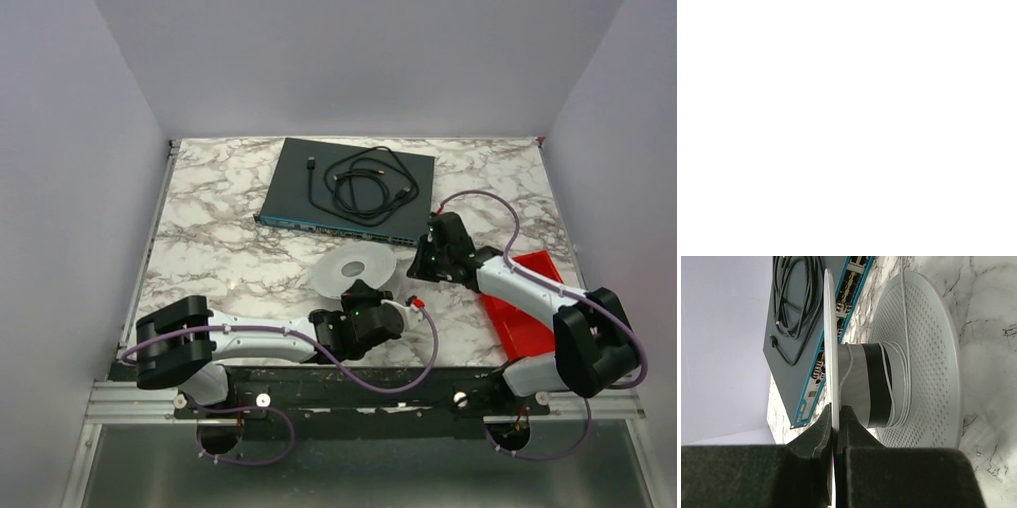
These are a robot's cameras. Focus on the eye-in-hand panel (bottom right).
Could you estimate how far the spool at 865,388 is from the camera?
16.0 cm
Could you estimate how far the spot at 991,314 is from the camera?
17.3 cm
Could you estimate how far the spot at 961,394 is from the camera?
10.2 cm
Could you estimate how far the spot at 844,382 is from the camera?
15.6 cm
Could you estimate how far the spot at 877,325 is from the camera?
23.2 cm
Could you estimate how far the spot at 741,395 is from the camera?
73.6 cm
